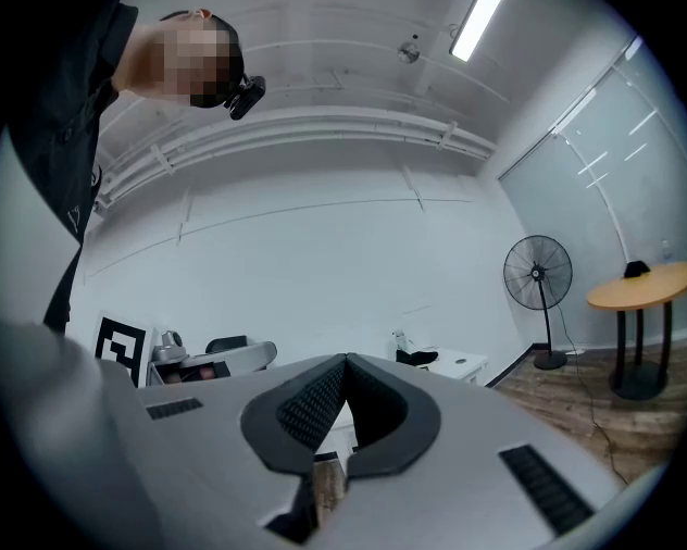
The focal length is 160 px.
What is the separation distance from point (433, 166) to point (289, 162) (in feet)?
6.073

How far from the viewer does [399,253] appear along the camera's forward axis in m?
1.403

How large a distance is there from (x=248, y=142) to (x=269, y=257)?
1102 millimetres

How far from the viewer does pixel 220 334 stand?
1081mm

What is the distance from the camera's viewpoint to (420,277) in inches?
53.79

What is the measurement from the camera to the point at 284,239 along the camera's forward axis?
1.330m

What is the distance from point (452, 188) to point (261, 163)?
2371 millimetres

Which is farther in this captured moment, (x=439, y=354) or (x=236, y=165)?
(x=236, y=165)

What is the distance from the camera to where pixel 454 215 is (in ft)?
5.297

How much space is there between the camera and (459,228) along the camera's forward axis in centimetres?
157.0

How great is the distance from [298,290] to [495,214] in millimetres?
2720

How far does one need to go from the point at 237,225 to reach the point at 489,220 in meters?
2.963

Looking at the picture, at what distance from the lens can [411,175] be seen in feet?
5.588

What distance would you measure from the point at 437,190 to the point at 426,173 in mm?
297

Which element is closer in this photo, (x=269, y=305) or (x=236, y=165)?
(x=269, y=305)

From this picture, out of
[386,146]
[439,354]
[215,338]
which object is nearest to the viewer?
[439,354]

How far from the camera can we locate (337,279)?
1.288 metres

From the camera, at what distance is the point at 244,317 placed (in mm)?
1138

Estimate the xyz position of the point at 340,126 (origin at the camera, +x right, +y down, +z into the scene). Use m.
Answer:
(-0.030, -1.362, 1.197)

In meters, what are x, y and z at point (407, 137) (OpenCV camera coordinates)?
(0.669, -1.458, 1.363)

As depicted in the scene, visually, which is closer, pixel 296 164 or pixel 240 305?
pixel 240 305

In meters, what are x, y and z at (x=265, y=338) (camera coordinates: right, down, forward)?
(-0.580, 0.475, 1.119)

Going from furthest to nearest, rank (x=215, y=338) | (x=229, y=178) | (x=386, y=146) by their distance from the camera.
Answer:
1. (x=386, y=146)
2. (x=229, y=178)
3. (x=215, y=338)
